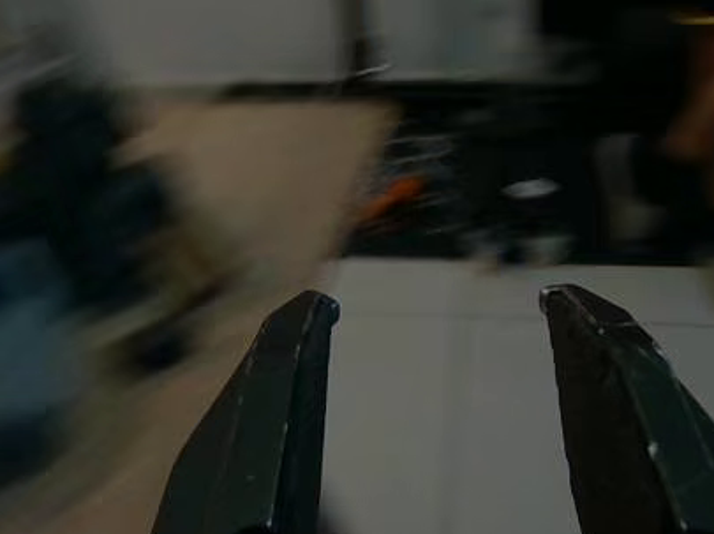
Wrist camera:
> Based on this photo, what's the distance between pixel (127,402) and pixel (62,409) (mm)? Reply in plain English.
The estimated distance from pixel (62,409) to pixel (127,402) is 21 millimeters.
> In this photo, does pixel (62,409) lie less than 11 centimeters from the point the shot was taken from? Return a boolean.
False
